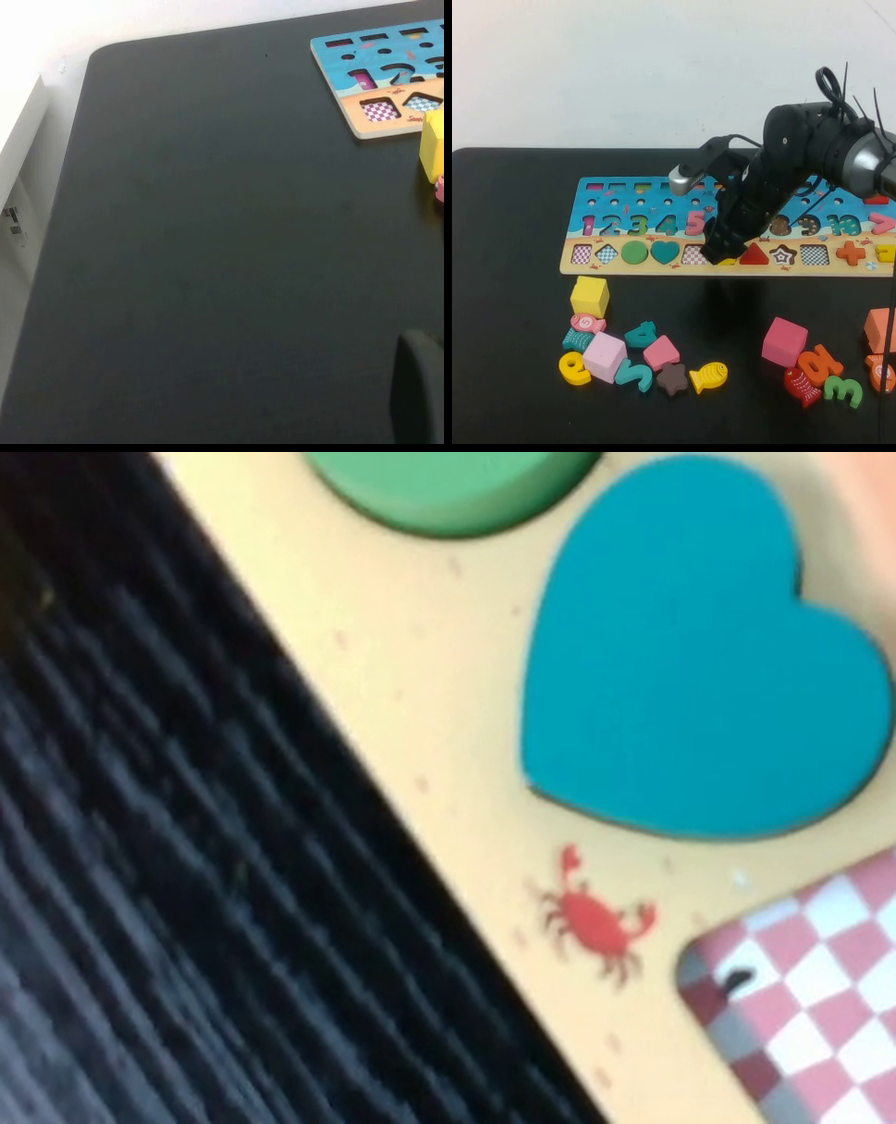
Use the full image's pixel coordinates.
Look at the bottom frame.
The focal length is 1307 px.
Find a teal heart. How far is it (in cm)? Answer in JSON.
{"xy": [699, 648], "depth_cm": 12.8}
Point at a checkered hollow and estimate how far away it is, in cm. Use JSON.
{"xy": [894, 1016], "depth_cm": 13.1}
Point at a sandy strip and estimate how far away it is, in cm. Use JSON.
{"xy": [474, 756], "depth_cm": 13.4}
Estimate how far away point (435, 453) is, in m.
0.13
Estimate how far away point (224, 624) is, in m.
0.14
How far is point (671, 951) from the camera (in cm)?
13.2
